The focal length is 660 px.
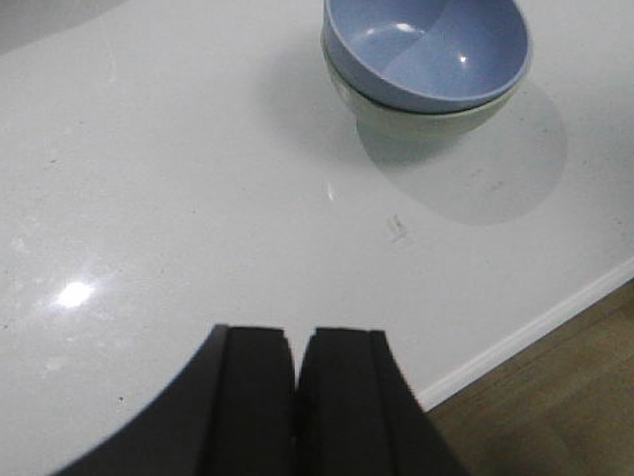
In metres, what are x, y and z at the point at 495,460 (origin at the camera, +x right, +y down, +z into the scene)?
(0.276, 0.344, 1.039)

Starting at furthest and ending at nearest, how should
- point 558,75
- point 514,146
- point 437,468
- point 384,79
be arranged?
1. point 558,75
2. point 514,146
3. point 384,79
4. point 437,468

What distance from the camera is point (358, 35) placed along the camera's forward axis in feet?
1.48

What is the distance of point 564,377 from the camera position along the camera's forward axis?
1.10m

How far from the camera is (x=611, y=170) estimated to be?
0.44 metres

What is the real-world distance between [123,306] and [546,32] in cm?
36.5

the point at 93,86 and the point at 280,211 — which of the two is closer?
the point at 280,211

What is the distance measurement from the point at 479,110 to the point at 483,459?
786 mm

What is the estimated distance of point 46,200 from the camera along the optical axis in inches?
16.93

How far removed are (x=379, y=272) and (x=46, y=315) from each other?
20.1 cm

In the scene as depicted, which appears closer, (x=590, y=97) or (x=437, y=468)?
(x=437, y=468)

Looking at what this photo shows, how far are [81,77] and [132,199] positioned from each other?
0.401 feet

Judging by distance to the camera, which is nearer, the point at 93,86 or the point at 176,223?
the point at 176,223

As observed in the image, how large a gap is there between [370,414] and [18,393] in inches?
13.05

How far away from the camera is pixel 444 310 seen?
0.39 m

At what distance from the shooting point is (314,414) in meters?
0.09

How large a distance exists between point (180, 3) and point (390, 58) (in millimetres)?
184

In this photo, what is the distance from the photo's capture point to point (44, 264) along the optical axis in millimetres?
406

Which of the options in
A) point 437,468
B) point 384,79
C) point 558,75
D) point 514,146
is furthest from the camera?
point 558,75

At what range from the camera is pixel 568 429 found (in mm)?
1061

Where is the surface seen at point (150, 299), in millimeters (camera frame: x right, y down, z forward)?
(-100, 37, 394)

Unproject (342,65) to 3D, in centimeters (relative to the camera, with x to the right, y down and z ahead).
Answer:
(1.5, -10.3, 39.1)

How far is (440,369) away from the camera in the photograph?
0.37 metres
